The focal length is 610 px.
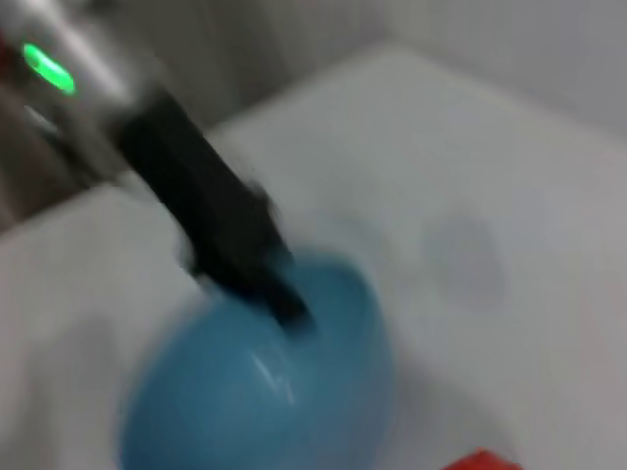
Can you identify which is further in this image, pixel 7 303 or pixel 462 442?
pixel 7 303

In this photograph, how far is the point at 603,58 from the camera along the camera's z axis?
49.9 cm

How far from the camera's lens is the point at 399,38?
29.30 inches

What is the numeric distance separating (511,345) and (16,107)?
0.82m

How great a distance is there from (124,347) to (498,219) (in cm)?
30.9

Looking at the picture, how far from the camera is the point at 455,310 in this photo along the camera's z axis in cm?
41.9

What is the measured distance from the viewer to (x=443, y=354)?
39.6 cm

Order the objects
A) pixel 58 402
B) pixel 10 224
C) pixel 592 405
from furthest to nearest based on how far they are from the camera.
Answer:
pixel 10 224 > pixel 58 402 > pixel 592 405

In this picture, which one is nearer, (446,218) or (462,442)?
(462,442)

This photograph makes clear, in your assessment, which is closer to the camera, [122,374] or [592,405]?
[592,405]

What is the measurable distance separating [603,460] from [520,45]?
39.1 centimetres

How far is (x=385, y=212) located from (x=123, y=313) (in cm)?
23.6

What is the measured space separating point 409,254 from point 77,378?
0.898ft

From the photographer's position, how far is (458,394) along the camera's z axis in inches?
14.64

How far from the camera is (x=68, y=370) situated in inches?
19.42

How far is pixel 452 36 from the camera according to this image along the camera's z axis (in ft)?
2.15

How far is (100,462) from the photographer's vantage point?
1.384ft

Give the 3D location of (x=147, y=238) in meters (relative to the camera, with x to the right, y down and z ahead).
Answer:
(-0.158, 0.003, 0.592)

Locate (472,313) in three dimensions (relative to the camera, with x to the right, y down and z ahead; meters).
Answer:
(0.107, 0.053, 0.414)

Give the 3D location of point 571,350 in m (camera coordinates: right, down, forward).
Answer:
(0.156, 0.070, 0.371)

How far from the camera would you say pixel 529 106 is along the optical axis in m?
0.57

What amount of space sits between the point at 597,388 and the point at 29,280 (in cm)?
49.9

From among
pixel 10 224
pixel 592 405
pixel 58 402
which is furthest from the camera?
pixel 10 224
